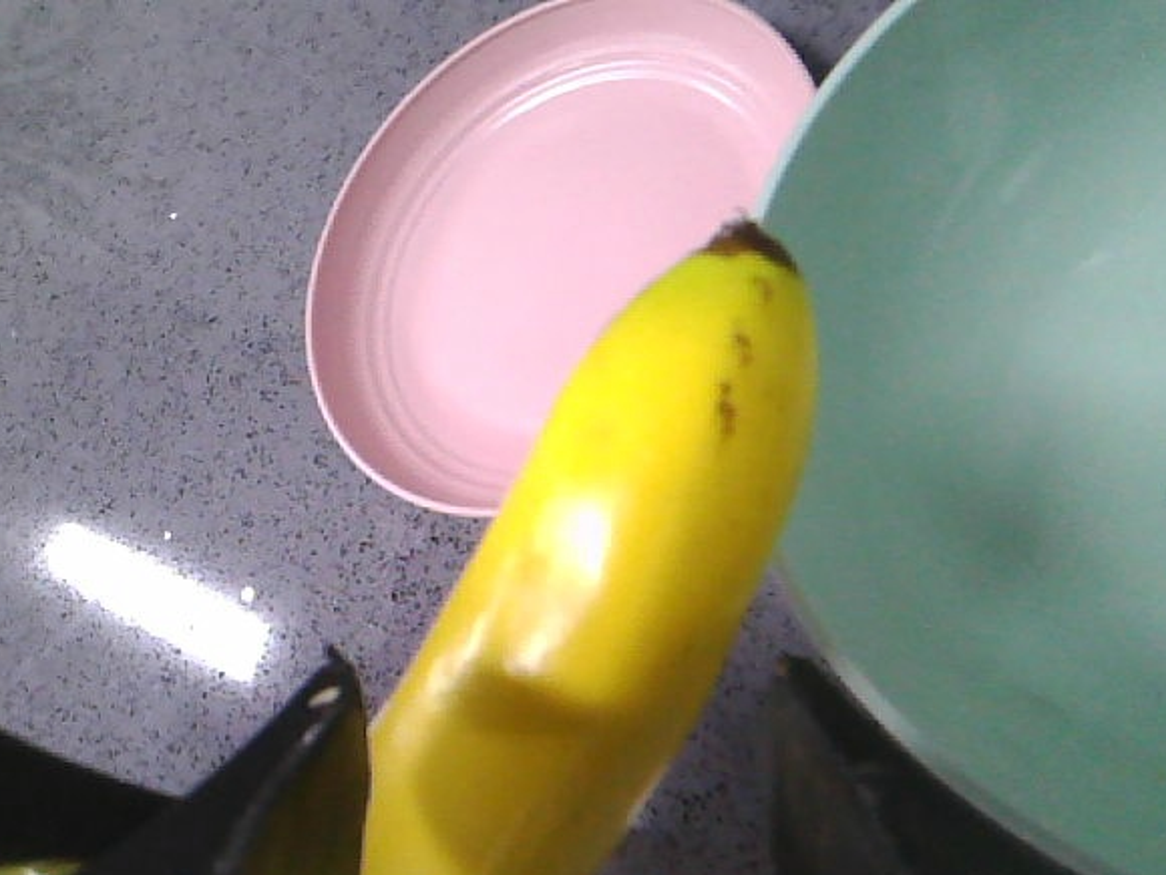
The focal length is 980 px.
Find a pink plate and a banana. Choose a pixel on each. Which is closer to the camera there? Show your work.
Pink plate: at (590, 139), depth ≈ 35.8 cm
Banana: at (549, 698), depth ≈ 13.2 cm
Depths: 13.2 < 35.8
Closer: banana
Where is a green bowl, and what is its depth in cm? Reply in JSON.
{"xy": [978, 200], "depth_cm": 23.6}
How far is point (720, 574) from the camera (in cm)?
13.1
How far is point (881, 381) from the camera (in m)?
0.234
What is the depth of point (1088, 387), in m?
0.242
